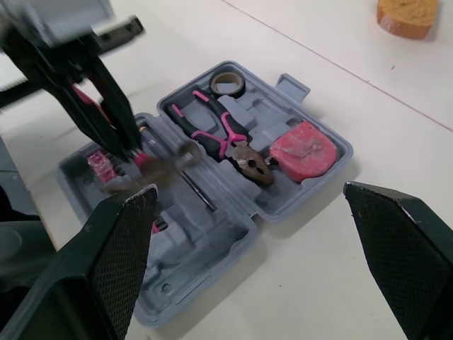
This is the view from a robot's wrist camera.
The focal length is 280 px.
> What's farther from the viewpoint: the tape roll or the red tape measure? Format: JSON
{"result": "tape roll"}
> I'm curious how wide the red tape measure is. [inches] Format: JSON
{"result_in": 2.3}
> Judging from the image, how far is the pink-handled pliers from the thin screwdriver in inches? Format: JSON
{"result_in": 2.0}
